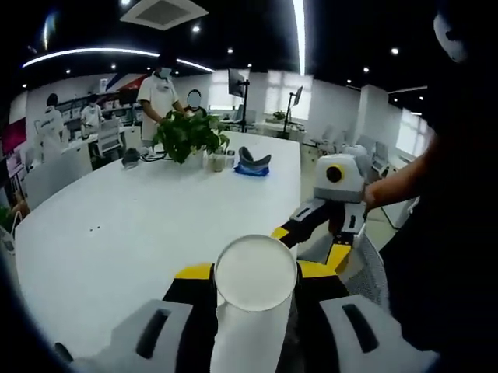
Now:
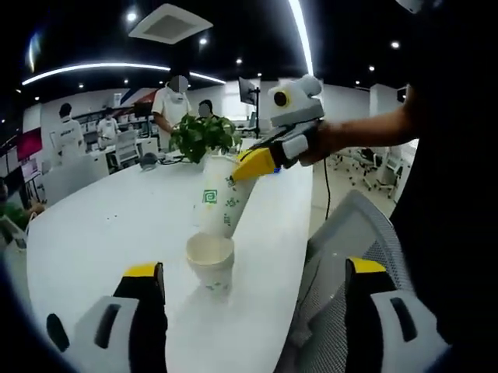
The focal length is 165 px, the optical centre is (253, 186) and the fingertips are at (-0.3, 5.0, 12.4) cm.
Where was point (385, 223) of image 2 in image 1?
[375, 257]
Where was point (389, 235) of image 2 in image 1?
[377, 266]
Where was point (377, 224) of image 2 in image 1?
[368, 258]
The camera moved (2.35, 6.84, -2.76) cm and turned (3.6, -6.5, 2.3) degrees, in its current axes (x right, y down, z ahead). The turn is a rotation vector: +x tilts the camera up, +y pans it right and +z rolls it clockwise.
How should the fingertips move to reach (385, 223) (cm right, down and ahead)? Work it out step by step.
Same point in image 1: (375, 257)
Lens distortion: too large to triangulate
Estimated depth: about 19.8 cm
Right of the camera: about 21.5 cm
Down from the camera: about 6.1 cm
Offset = (right, down, depth) - fingertips = (21.5, 6.1, 19.8) - (-0.3, 5.0, 12.4) = (21.8, 1.1, 7.4) cm
Between the fingers? no
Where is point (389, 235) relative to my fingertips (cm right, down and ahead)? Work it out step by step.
Same point in image 1: (377, 266)
Lens distortion: too large to triangulate
Estimated depth: about 17.9 cm
Right of the camera: about 20.9 cm
Down from the camera: about 7.5 cm
Offset = (right, down, depth) - fingertips = (20.9, 7.5, 17.9) - (-0.3, 5.0, 12.4) = (21.2, 2.5, 5.5) cm
Between the fingers? no
